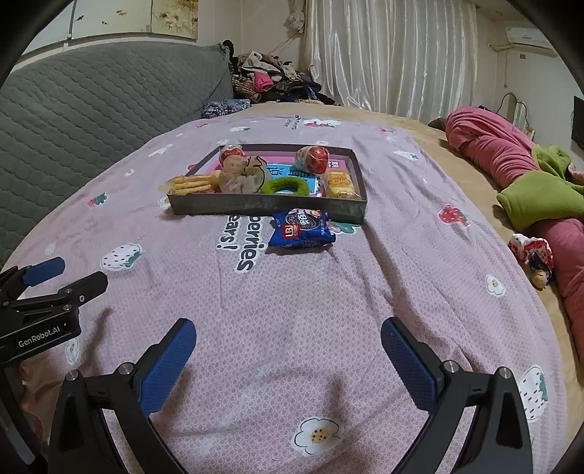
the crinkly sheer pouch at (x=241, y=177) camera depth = 333 millimeters
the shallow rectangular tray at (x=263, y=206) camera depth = 302 millimeters
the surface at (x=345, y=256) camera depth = 233 millimeters
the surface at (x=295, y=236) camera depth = 243 millimeters
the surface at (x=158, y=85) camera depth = 693 millimeters
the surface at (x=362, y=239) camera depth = 269 millimeters
